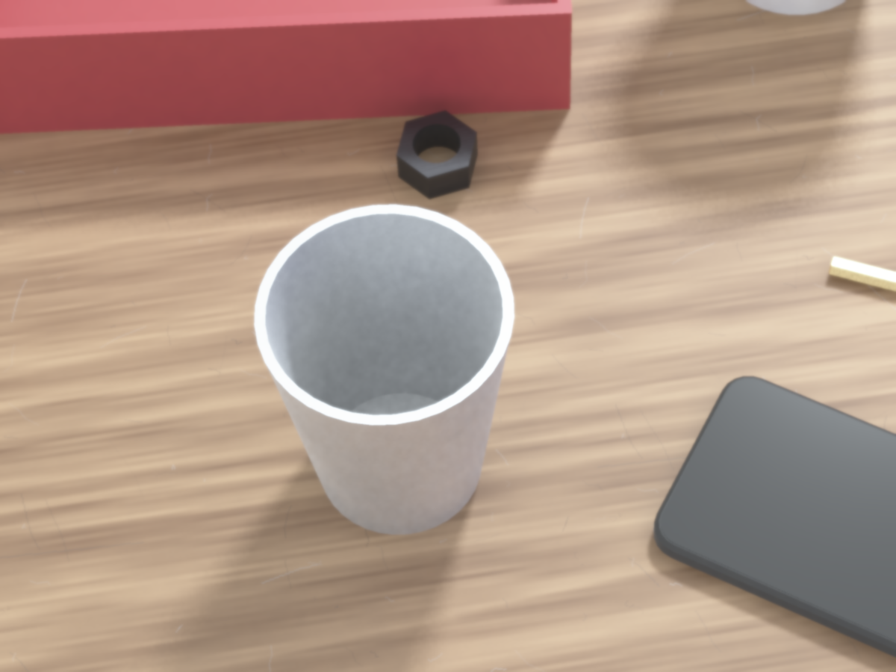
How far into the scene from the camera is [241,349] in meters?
0.783

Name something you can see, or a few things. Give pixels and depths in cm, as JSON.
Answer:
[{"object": "cup", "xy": [389, 351], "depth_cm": 75.0}]

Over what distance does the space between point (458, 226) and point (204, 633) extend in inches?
6.03

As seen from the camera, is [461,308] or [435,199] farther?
[435,199]

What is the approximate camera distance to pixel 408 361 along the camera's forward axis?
0.754 meters

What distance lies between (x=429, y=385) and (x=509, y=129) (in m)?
0.115

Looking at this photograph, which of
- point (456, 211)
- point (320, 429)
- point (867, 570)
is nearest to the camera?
point (320, 429)

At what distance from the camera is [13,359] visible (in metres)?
0.784

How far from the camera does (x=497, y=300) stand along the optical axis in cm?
68.8

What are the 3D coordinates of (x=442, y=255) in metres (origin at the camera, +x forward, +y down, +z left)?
(0.707, -0.024, 0.002)

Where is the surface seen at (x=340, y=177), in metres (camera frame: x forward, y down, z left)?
(0.819, -0.056, 0.038)

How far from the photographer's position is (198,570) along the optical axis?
74.1cm

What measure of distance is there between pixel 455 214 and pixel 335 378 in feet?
0.303

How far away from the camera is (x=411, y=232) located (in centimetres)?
70.4

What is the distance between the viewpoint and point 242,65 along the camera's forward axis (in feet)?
2.640

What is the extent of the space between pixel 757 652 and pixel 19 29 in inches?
12.72

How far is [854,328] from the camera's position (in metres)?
0.779

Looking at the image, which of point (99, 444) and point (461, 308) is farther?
point (99, 444)
